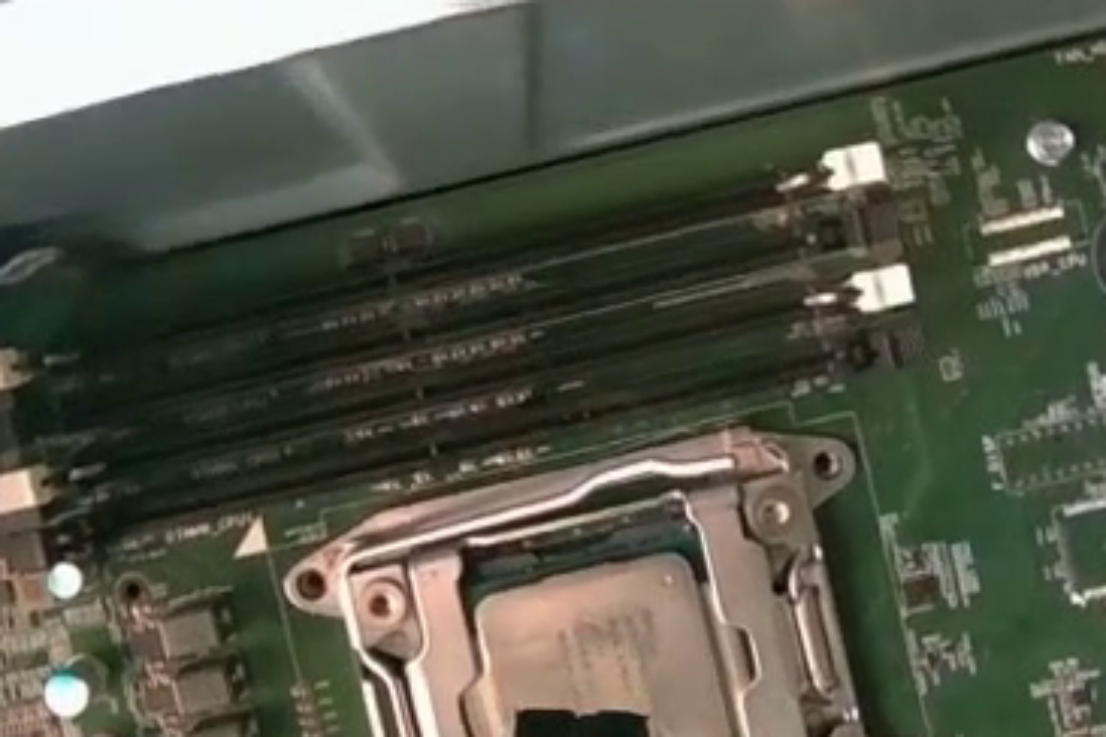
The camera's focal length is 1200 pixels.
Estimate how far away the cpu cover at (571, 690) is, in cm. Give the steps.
Real size: about 8.3 cm
Opposite edges: (377, 735), (839, 630)
Size in the image = sqrt((839 - 377)^2 + (735 - 630)^2) = 474 px
Depth = focal length * real size / size in the image = 1200 * 8.3 / 474 = 21.0 cm
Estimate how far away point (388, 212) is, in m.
0.214
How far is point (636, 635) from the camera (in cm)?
20.5
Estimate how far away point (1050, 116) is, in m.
0.213
